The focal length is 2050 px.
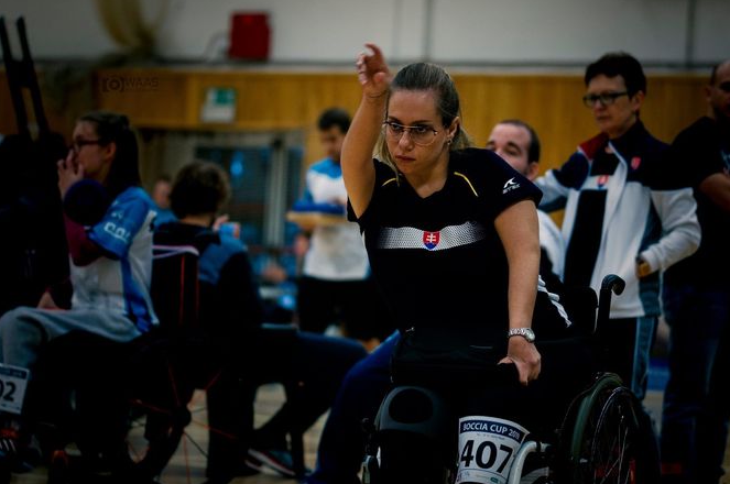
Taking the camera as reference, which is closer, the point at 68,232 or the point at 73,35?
the point at 68,232

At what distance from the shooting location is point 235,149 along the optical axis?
57.8 feet

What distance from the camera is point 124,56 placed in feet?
55.4

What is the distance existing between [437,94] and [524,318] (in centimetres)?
51

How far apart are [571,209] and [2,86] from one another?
9304mm

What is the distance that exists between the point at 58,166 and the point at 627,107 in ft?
5.73

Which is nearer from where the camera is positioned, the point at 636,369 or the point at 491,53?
the point at 636,369

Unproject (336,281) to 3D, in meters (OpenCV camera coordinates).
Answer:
(-0.14, 0.20, 10.26)

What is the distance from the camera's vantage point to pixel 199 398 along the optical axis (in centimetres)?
758

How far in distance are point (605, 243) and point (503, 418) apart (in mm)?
2149

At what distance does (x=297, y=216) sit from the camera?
10.5 meters

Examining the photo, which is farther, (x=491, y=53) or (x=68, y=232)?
(x=491, y=53)

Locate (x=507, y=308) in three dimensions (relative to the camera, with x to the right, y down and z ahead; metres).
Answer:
(0.30, 0.14, 4.27)

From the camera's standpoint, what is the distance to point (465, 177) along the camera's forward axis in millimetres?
4289

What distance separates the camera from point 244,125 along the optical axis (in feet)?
56.8

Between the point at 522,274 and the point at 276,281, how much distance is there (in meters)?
11.8

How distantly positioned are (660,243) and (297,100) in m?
11.3

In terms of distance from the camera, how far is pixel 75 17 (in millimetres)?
16941

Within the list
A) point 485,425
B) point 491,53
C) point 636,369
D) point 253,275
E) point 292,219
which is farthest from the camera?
point 491,53

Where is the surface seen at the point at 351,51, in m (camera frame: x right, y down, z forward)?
(-0.11, -1.56, 16.73)

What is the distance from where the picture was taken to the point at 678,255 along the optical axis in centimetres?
590

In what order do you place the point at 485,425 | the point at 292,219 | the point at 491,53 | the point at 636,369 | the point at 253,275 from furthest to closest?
the point at 491,53 > the point at 292,219 > the point at 253,275 > the point at 636,369 > the point at 485,425

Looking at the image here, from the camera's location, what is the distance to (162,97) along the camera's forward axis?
1749cm
